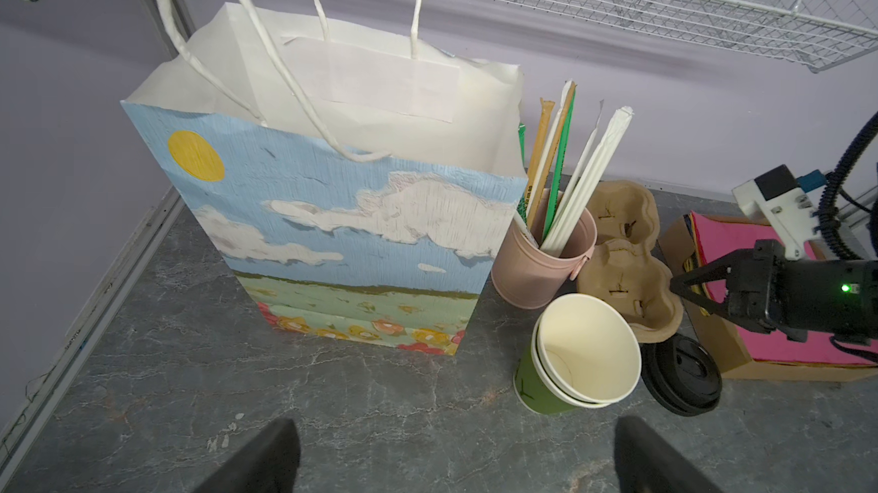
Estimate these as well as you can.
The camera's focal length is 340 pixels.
Prompt: Look at the bag at 358,242. Is the loose lids closer to the camera than that, or farther?
A) farther B) closer
Response: A

Prompt: Which way must the loose lids move to reach the bag at 358,242, left or right?
A) left B) right
Response: A

Prompt: Compared with the bag at 358,242, is the lidless cups down or up in the picture?
A) up B) down
Response: B

Prompt: Would translating the lidless cups in the image's +x direction increase its horizontal distance from the gripper?
A) Yes B) No
Response: A

Prompt: Destination is the bag at 358,242. Moving the lidless cups there: closer to the camera or farther from the camera?
A) farther B) closer
Response: B

